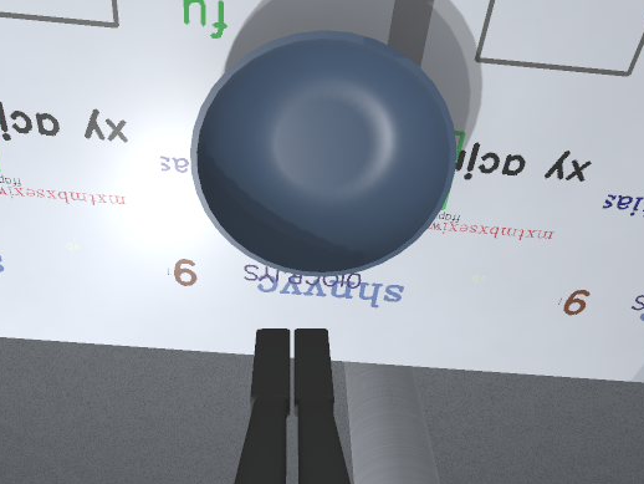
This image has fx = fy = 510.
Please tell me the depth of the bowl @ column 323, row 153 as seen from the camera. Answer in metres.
0.266 metres
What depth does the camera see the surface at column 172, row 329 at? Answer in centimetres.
33.5 centimetres
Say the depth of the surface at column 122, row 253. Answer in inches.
11.9 inches
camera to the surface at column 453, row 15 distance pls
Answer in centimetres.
23.6 centimetres
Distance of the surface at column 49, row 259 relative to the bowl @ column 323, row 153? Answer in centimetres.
17.8 centimetres
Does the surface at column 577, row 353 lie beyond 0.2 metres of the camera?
Yep
